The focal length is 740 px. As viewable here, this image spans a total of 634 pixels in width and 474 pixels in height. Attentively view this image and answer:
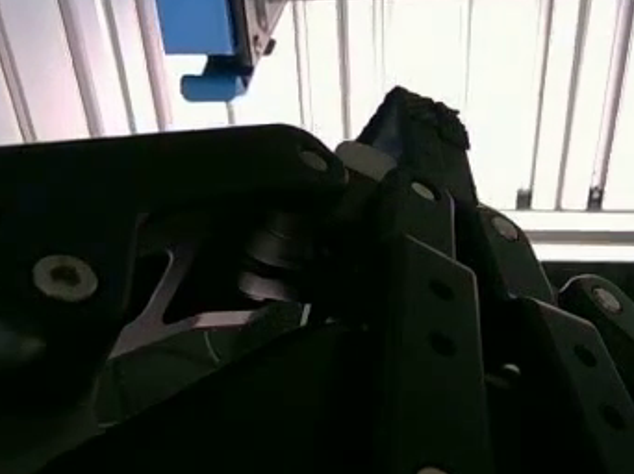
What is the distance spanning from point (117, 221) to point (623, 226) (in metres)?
0.384

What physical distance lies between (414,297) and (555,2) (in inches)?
11.86

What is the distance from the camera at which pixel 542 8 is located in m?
0.347

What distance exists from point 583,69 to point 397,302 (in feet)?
1.040

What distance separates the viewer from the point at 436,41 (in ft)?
1.191

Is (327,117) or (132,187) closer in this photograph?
(132,187)

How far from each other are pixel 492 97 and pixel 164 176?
311 mm

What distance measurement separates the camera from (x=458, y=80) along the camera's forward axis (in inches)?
14.73

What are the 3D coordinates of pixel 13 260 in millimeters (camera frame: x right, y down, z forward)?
(-30, 2, 75)

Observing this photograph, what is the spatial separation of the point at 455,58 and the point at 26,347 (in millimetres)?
329

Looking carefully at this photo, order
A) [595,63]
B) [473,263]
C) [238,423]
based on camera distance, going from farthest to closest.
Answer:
[595,63] > [473,263] > [238,423]

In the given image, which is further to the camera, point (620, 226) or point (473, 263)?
point (620, 226)

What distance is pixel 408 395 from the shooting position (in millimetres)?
74

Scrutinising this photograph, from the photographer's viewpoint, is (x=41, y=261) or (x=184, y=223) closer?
(x=41, y=261)

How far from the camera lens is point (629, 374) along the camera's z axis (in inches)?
4.20

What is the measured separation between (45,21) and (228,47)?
8.57 inches

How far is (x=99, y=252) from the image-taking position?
0.080m

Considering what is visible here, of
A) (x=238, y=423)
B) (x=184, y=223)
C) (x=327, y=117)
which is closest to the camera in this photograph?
(x=238, y=423)

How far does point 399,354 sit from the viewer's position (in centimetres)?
7.9

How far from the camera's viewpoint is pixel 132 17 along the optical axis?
1.232 feet

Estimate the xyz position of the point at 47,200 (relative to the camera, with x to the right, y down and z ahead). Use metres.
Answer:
(-0.030, -0.004, 0.083)

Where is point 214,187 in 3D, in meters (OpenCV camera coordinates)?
(-0.013, -0.007, 0.098)

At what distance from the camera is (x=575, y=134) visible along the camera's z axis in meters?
0.385
